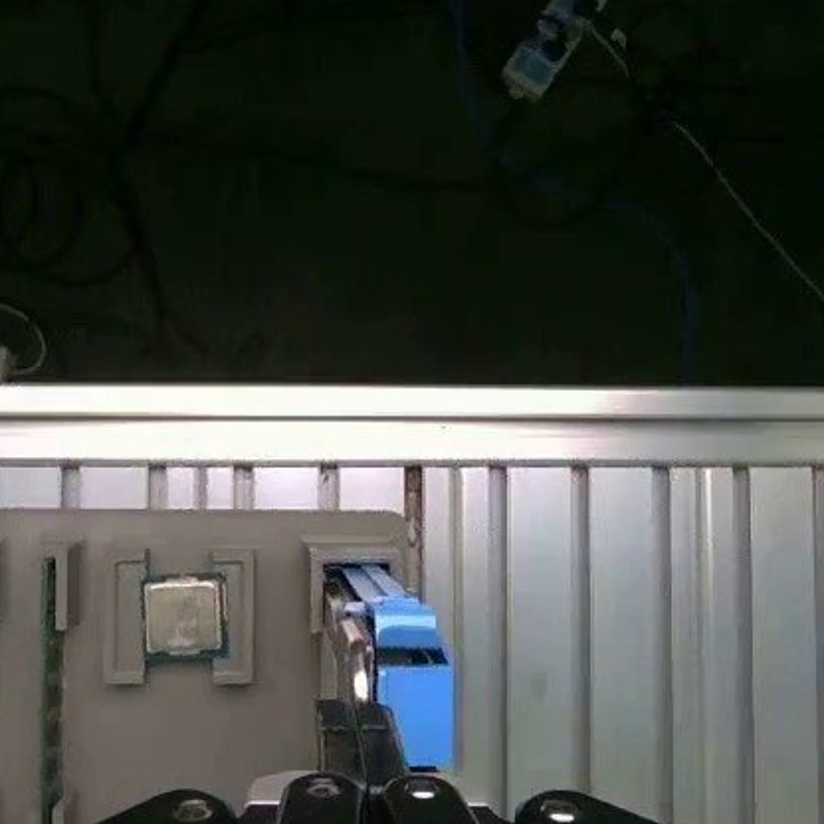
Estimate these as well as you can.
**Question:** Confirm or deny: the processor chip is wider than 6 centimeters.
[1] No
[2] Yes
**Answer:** [1]

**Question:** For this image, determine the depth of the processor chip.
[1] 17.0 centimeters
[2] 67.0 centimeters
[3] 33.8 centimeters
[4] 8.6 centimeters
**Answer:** [3]

